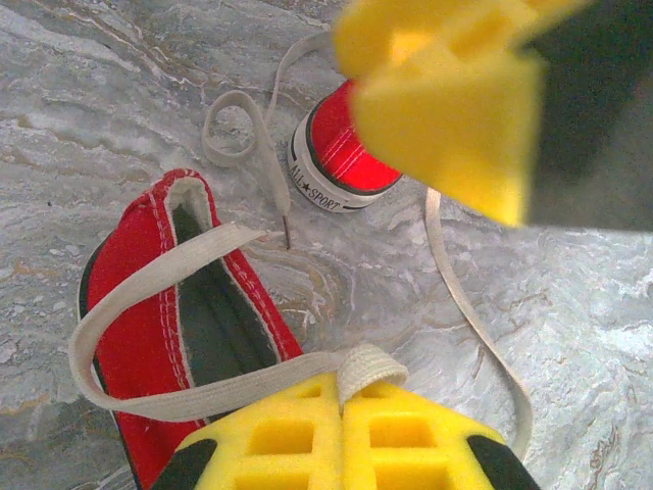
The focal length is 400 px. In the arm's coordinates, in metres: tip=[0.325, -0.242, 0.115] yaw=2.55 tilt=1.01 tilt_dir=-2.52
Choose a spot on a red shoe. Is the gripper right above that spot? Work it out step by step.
Red shoe: at (214, 327)
Going straight down, the gripper lands at: (337, 396)
Error right in the image ~ -0.021 m
Error up in the image ~ 0.023 m
Image right, in the arm's axes = (cos(yaw), sin(yaw)) = (cos(2.55), sin(2.55)) = (-0.830, 0.558)
Image up, in the arm's axes = (-sin(yaw), cos(yaw)) = (-0.558, -0.830)
Move = error right * image right + error up * image up = -0.021 * (-0.830, 0.558) + 0.023 * (-0.558, -0.830) = (0.005, -0.031) m
Goal = tip + move = (0.325, -0.242) + (0.005, -0.031) = (0.330, -0.273) m
Distance to move = sqrt(0.005**2 + (-0.031)**2) = 0.031 m
Lined up (within 0.02 m)? 0.031 >= 0.02, so no
